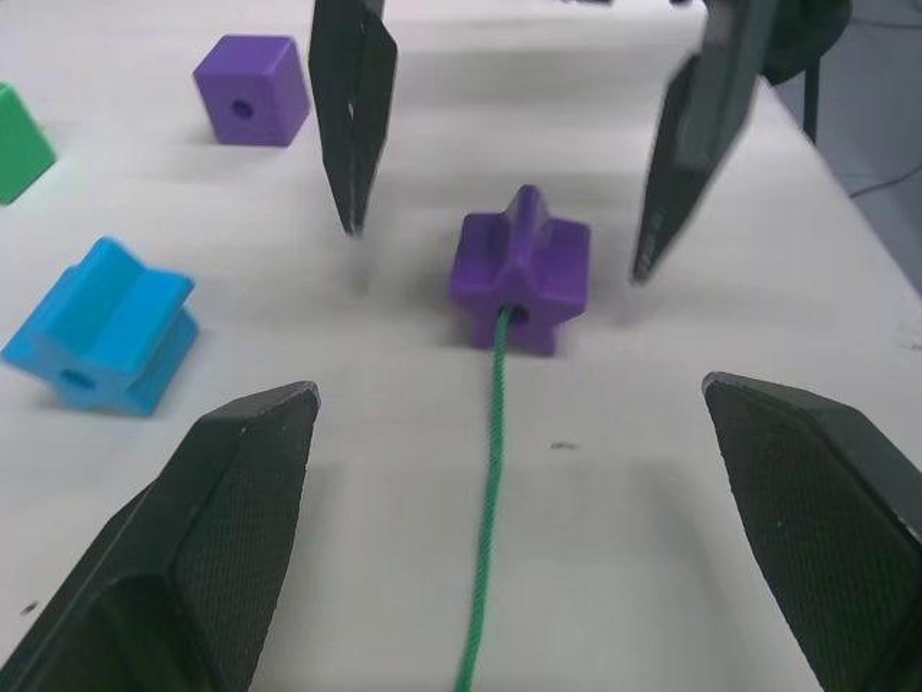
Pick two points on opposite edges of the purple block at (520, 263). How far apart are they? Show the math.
Actual size ≈ 3.8 cm
Endpoints: (513, 343), (528, 186)
Apparent size = √((528 − 513)² + (343 − 186)²) = 158 px
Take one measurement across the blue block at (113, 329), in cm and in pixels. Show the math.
Actual size ≈ 3.4 cm
Endpoints: (64, 400), (155, 270)
Apparent size = √((155 − 64)² + (400 − 270)²) = 159 px
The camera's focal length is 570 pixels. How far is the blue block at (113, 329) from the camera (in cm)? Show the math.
Distance from the camera = focal length × actual size ÷ apparent size = 570 × 3.4 ÷ 159 = 12.2 cm
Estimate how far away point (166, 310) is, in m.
0.122
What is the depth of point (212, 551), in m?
0.062
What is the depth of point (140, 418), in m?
0.128
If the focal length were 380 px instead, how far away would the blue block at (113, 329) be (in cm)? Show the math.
Distance from the camera = focal length × actual size ÷ apparent size = 380 × 3.4 ÷ 159 = 8.1 cm
